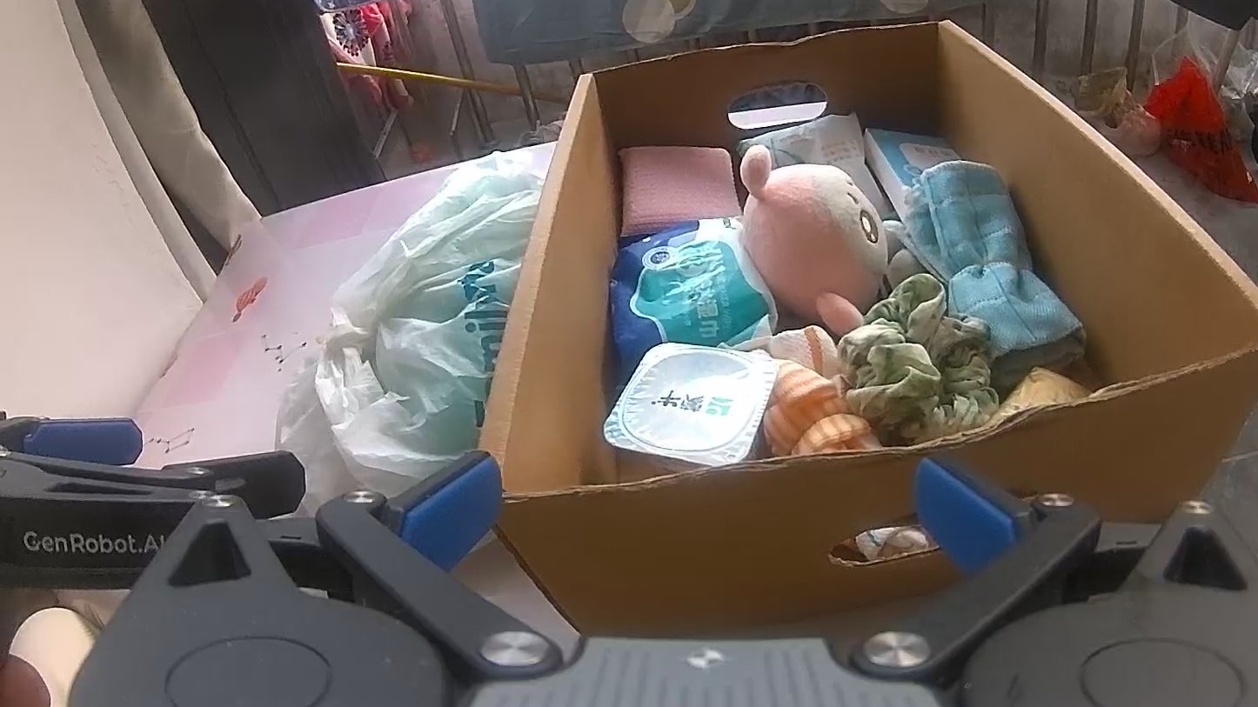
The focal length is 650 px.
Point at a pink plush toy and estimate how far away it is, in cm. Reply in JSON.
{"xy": [819, 229], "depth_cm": 32.1}
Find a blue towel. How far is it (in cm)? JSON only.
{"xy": [993, 263], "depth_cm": 32.6}
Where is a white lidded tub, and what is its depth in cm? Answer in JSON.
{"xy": [688, 407], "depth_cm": 26.5}
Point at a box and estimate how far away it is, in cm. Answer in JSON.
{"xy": [1132, 263], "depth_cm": 25.6}
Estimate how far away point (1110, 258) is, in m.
0.273
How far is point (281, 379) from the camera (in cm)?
47.0
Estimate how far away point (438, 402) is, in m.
0.285
